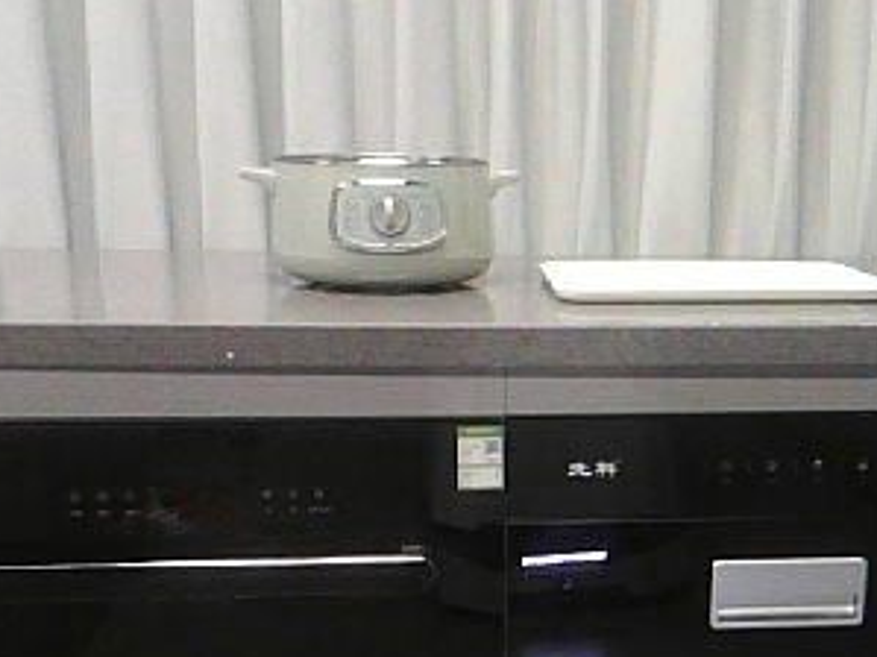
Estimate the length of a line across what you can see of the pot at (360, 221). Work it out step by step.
Physical span ≈ 23.6 cm
Edge pixels: (271, 221), (491, 221)
Apparent span = 491 - 271 = 220 px
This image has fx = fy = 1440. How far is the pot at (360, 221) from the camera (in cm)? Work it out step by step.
Distance = focal length × physical span / apparent span = 1440 × 23.6 / 220 = 154.5 cm
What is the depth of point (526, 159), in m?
1.96
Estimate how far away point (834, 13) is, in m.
1.96
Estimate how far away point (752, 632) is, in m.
1.51
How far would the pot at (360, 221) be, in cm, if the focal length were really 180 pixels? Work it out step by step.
Distance = focal length × physical span / apparent span = 180 × 23.6 / 220 = 19.3 cm
